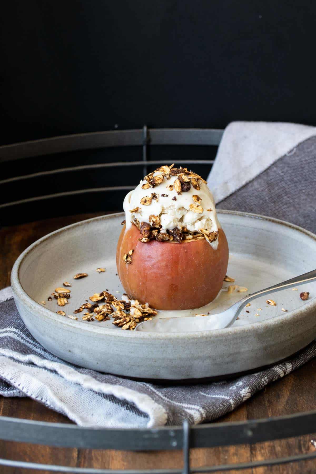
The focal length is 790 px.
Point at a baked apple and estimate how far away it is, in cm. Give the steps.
Position in the image: (172, 241)
Opposite edges: (167, 166), (174, 308)
Span in pixels = √((174 − 167)² + (308 − 166)²) = 142 px
Actual span ≈ 10.0 cm
Depth = focal length × actual span / span in pixels = 790 × 10.0 / 142 = 55.6 cm
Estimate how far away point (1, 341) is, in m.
0.559
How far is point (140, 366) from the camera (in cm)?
49.4
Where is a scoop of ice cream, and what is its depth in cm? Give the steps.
Position in the image: (173, 205)
Opposite edges: (129, 192), (217, 219)
Span in pixels = √((217 − 129)² + (219 − 192)²) = 92 px
Actual span ≈ 6.5 cm
Depth = focal length × actual span / span in pixels = 790 × 6.5 / 92 = 55.8 cm
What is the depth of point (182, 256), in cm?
55.1
